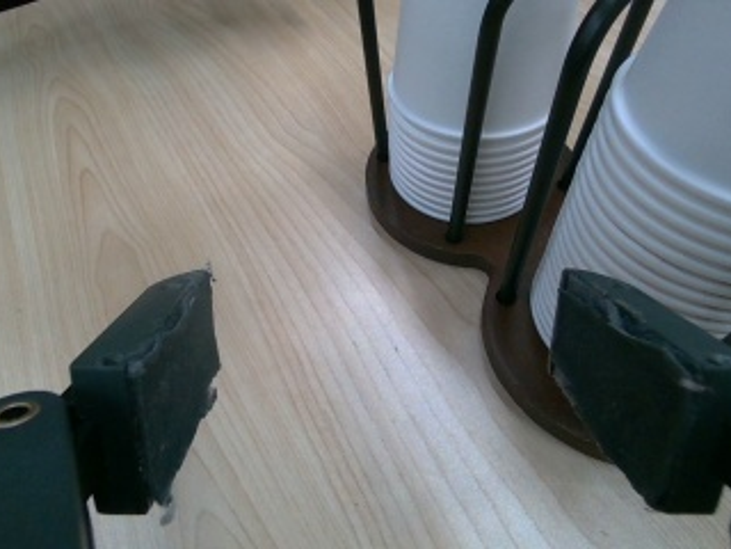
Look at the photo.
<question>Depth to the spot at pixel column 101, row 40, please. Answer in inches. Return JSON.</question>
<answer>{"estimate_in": 15.0}</answer>
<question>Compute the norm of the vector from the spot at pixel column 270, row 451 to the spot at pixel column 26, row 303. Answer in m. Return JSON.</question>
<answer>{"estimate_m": 0.149}</answer>
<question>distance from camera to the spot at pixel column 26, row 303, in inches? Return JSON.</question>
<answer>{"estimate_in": 9.3}</answer>
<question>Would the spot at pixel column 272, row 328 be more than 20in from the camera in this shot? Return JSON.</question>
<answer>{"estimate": false}</answer>
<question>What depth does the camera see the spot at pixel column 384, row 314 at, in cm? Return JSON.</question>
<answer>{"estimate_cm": 22.1}</answer>
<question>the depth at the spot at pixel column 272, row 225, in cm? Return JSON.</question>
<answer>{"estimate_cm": 25.5}</answer>
